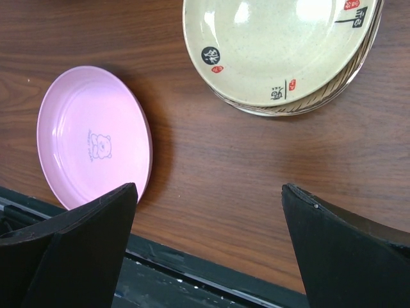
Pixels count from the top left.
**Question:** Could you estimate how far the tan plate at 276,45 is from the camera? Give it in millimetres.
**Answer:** Maybe 216 mm.

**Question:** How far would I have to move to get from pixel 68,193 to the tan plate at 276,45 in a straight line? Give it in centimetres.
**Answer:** approx 33.1 cm

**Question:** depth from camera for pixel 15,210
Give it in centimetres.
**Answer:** I'd estimate 45.4 cm.

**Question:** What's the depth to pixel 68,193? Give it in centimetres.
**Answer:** Pixel 68,193 sits about 35.8 cm away.

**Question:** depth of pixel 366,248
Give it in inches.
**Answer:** Maybe 2.7 in.

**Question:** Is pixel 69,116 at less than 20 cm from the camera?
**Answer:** Nope.

